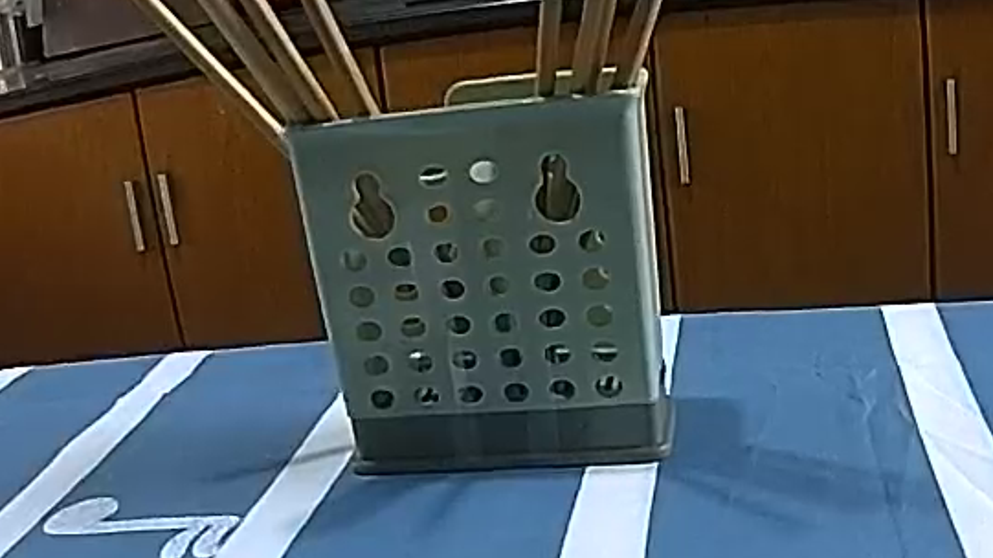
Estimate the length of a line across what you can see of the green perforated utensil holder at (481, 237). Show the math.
Physical size: about 13.0 cm
Edge pixels: (318, 289), (655, 262)
Size in pixels = sqrt((655 - 318)^2 + (289 - 262)^2) = 338 px
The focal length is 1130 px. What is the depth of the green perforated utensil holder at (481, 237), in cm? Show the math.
Distance = focal length * physical size / size in pixels = 1130 * 13.0 / 338 = 43.5 cm
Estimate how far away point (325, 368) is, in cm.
56.2
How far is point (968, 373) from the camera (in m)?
0.491
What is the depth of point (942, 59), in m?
1.497
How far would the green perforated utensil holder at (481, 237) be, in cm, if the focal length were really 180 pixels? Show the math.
Distance = focal length * physical size / size in pixels = 180 * 13.0 / 338 = 6.9 cm
